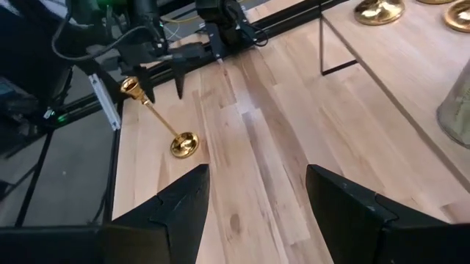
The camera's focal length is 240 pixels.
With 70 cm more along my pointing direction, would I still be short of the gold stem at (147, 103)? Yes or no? no
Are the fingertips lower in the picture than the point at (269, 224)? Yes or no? No.
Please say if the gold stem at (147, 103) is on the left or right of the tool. Left for the gold stem at (147, 103).
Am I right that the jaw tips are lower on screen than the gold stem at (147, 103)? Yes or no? Yes.
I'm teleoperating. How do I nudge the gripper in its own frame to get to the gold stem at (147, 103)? It's 17.1 cm left, 4.2 cm down and 30.7 cm forward in the gripper's frame.
